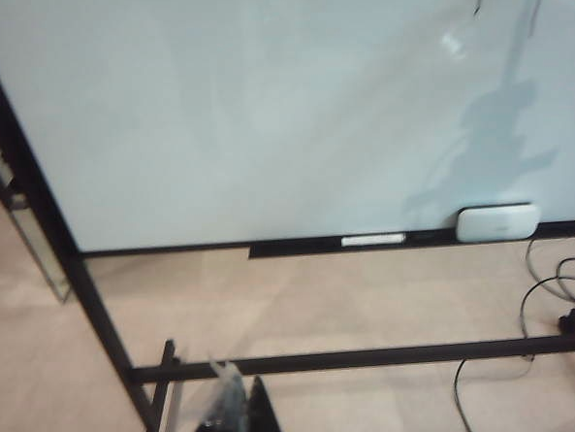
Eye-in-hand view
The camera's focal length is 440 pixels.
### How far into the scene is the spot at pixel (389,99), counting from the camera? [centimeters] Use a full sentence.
The distance from the camera to the spot at pixel (389,99) is 62.4 centimeters.

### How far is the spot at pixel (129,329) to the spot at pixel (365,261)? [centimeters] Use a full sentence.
A straight line from the spot at pixel (129,329) to the spot at pixel (365,261) would be 89.3 centimeters long.

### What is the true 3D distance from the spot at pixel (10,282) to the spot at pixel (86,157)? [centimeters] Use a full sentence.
distance from the spot at pixel (10,282) to the spot at pixel (86,157) is roughly 141.1 centimeters

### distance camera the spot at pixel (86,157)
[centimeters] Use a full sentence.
Measured from the camera, the spot at pixel (86,157) is 66.6 centimeters away.

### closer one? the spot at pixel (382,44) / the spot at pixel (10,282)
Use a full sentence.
Checking the spot at pixel (382,44) against the spot at pixel (10,282), the one with less depth is the spot at pixel (382,44).

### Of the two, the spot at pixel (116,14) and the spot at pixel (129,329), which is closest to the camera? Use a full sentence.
Checking the spot at pixel (116,14) against the spot at pixel (129,329), the one with less depth is the spot at pixel (116,14).

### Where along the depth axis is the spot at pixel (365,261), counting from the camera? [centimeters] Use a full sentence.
Measured from the camera, the spot at pixel (365,261) is 170.6 centimeters away.

